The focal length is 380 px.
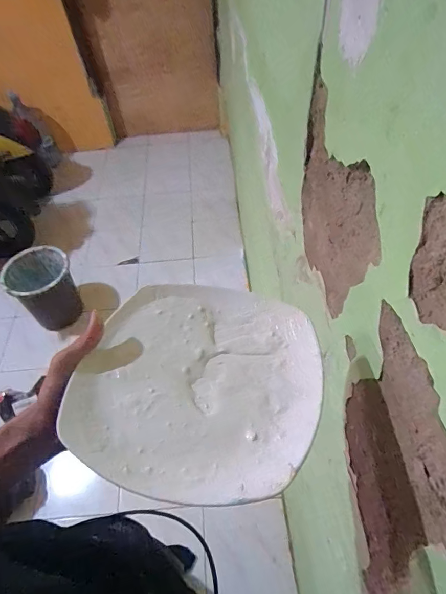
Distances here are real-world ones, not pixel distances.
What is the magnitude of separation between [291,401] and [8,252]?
1.971 m

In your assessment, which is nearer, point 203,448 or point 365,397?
point 203,448

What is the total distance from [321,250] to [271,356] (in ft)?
0.761

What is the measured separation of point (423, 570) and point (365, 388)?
0.177 m

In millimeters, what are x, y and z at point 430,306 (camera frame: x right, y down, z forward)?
(164, 8, 303)

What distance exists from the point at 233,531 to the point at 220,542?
0.053 meters

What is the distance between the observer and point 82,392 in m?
0.363

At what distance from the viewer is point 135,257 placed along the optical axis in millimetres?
2103

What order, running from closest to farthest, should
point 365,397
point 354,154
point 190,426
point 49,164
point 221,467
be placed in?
point 221,467 < point 190,426 < point 354,154 < point 365,397 < point 49,164

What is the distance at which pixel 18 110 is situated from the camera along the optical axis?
7.917 feet

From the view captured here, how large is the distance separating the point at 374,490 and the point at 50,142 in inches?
104.04

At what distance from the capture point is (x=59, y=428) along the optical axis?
0.333 m

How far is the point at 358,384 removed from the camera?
0.473m

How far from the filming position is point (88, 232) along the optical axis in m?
2.161

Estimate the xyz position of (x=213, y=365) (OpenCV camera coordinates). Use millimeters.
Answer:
(-10, 71, 396)

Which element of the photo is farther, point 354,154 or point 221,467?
point 354,154

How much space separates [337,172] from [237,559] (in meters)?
1.229

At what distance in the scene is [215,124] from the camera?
2.642 m

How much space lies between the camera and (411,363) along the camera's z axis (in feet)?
1.149

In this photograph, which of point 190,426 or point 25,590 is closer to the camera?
point 190,426

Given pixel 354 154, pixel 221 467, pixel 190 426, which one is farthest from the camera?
pixel 354 154

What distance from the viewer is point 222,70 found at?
211.0 centimetres

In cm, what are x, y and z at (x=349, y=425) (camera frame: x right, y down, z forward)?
(17.0, 17.3, 51.5)
